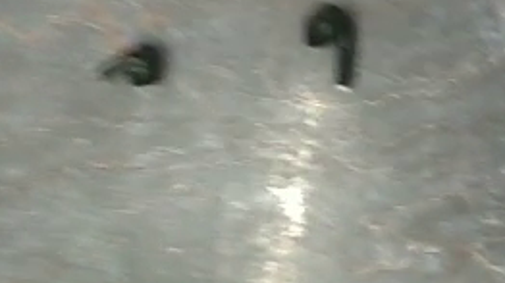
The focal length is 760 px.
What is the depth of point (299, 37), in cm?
28.8
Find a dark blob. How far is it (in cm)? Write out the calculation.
Position in the image: (328, 24)
Edge pixels: (308, 44), (355, 46)
Size in pixels = √((355 - 308)² + (46 - 44)²) = 47 px
True size ≈ 1.8 cm
Depth = focal length · true size / size in pixels = 760 · 1.8 / 47 = 29.1 cm
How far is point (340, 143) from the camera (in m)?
0.29
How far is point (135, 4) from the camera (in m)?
0.31
